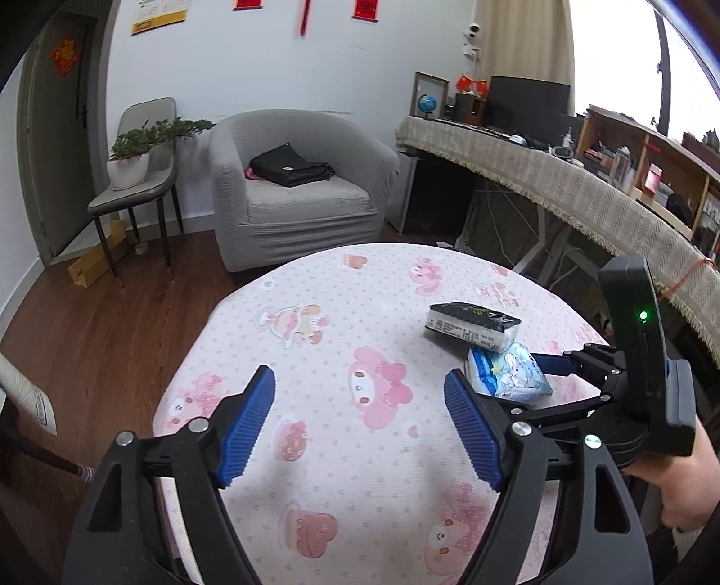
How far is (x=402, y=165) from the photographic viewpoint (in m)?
1.435

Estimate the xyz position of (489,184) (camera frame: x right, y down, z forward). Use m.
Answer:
(0.795, -0.681, 1.428)

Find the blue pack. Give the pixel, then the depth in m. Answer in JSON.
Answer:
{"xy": [508, 371], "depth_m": 0.189}

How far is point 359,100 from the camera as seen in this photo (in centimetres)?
125.0

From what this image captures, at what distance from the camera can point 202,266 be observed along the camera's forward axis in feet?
3.748

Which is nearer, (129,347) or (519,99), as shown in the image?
(129,347)

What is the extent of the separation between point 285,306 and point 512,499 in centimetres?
23.8

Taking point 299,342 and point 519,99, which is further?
point 519,99

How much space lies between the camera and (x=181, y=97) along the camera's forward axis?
0.898 m

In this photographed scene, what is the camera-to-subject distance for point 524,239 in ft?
4.148

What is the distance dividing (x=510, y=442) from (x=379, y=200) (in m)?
1.095

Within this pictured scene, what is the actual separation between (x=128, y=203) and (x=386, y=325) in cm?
114.6

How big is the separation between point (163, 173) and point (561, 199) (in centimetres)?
157.6

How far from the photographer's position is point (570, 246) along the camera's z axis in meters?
0.880

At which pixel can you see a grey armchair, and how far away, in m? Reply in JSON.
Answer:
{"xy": [296, 198], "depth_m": 0.913}

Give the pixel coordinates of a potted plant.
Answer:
[134,162]

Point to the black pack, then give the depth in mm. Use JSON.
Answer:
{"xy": [473, 324], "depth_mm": 204}

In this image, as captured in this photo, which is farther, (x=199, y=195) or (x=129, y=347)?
(x=199, y=195)

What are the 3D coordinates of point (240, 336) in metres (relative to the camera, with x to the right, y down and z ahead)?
(-0.098, 0.033, 0.218)

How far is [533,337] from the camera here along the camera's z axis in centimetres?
25.9

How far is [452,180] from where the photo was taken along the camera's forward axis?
143.4 centimetres

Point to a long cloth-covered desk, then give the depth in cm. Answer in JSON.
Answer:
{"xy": [562, 189], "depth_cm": 65.3}
